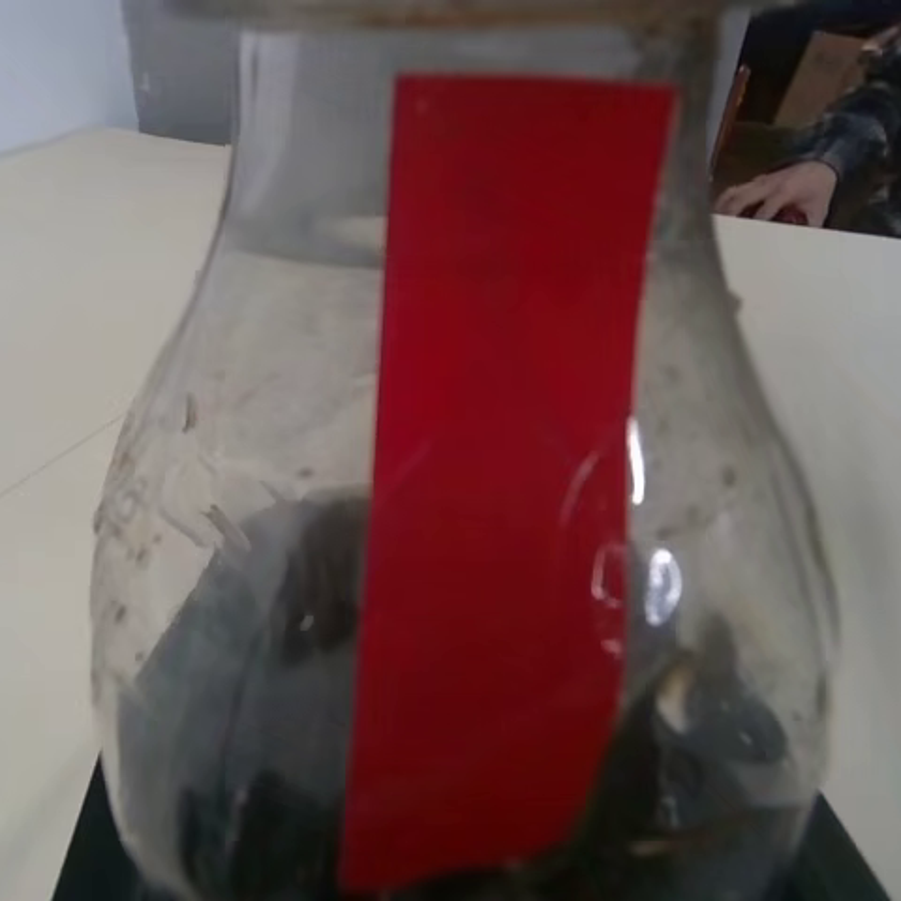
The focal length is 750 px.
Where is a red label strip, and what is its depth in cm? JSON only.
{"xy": [505, 470], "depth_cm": 6.4}
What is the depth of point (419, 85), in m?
0.071
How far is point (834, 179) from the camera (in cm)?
80.7
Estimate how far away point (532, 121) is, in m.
0.071
